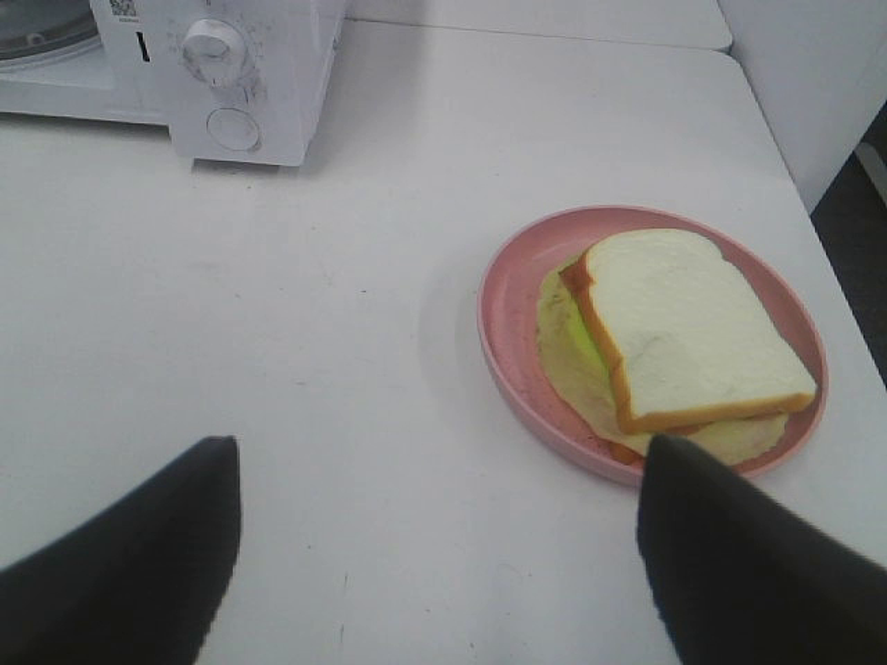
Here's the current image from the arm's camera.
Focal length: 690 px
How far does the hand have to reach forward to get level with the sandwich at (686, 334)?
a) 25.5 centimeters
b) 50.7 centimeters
a
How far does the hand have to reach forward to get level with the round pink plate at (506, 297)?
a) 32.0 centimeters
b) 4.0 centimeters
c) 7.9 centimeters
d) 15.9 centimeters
a
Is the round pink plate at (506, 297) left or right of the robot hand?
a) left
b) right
b
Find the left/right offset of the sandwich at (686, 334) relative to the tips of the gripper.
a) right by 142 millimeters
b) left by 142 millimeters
a
